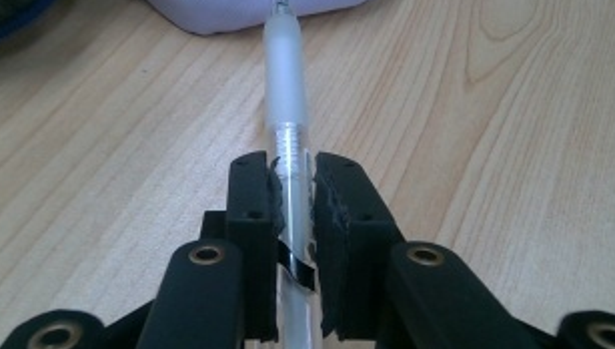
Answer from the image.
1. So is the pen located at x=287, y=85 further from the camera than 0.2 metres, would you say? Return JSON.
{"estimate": false}
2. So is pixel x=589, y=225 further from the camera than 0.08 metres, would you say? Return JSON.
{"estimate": true}
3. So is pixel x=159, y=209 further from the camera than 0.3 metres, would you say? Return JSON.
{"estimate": false}
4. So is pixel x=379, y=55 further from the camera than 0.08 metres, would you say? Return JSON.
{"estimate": true}
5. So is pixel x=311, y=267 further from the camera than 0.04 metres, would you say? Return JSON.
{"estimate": true}
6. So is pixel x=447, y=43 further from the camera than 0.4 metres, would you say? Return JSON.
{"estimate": false}
